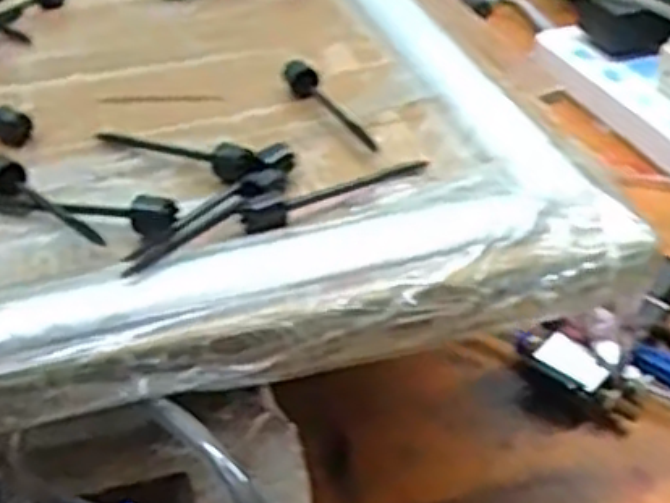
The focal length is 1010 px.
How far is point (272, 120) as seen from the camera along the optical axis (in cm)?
46.9

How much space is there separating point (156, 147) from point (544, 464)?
0.763ft

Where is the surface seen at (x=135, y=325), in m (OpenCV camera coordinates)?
(-0.068, 0.025, 0.352)

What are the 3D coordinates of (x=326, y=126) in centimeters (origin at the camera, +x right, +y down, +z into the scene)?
(-0.4, -5.7, 46.5)

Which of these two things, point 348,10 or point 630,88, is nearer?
point 348,10

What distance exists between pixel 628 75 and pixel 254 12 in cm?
30.2

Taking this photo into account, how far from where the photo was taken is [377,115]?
462 mm

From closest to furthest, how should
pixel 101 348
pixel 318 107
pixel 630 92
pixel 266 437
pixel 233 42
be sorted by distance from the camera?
pixel 101 348
pixel 266 437
pixel 318 107
pixel 233 42
pixel 630 92

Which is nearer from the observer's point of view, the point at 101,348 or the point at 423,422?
the point at 101,348

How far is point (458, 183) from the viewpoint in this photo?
0.407 m

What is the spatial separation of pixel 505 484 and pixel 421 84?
193 millimetres

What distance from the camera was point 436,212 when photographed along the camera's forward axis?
38.6cm

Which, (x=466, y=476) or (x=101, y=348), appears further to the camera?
(x=466, y=476)

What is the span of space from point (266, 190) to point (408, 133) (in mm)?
86

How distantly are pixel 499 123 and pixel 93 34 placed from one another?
0.261m

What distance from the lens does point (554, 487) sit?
46.3 cm

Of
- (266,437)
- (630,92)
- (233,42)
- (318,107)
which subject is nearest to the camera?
(266,437)

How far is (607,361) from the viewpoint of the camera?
1.618 ft

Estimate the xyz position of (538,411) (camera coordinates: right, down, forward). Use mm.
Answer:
(100, 79, 497)

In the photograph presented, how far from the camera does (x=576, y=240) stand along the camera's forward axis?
1.246 ft

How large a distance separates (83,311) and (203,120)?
16.3cm

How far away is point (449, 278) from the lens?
0.366 meters

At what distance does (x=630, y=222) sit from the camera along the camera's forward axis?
39.3cm
